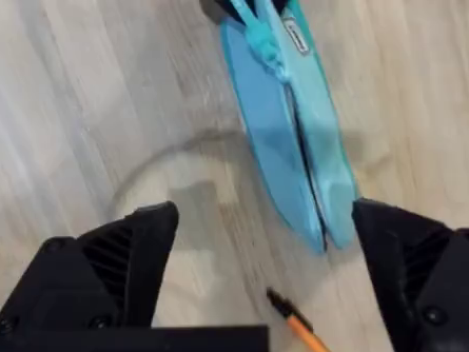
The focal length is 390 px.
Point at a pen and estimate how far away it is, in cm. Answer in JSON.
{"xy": [306, 332], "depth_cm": 40.3}
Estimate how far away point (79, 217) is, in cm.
37.3
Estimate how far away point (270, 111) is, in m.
0.300
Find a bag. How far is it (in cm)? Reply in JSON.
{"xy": [289, 137], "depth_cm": 29.1}
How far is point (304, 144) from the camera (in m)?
0.288
